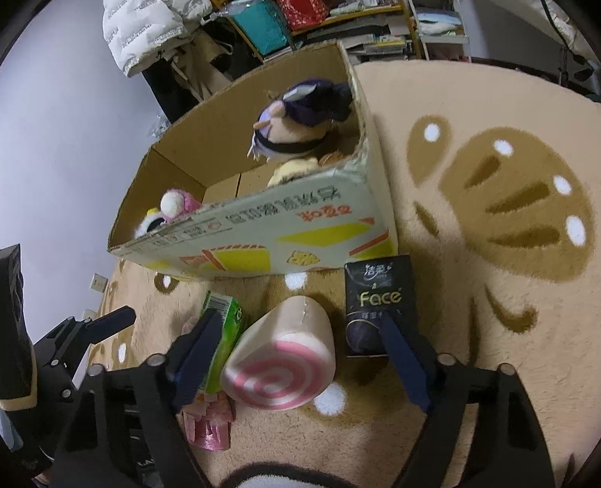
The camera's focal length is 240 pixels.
Is the pink-swirl roll cushion @ column 283, row 361 located more distant from the camera compared to the cardboard box @ column 263, row 243? Answer yes or no.
No.
Find the distance between the pink tissue pack @ column 208, row 423 and the camera. (in mm)
Approximately 156 millimetres.
depth of the beige rug @ column 494, row 186
(in mm)
Approximately 142 millimetres.
What's the camera depth reading for the purple-haired doll @ column 298, row 121 (mm)?
Approximately 153 millimetres.
Judging by depth only, is the spot at pixel column 296, row 148 nearer to the viewer than the spot at pixel column 253, row 241? Answer yes or no.
No.
does the spot at pixel column 112, row 293 sit closer to the lens than the spot at pixel column 148, row 208 does
Answer yes or no.
No.
The spot at pixel column 238, row 287 — depth (mm)?
Approximately 224 millimetres.
How far would I have to move to get from the cardboard box @ column 263, row 243 to the beige rug @ column 494, row 186 in a straight line (mm)?
Approximately 188 millimetres.
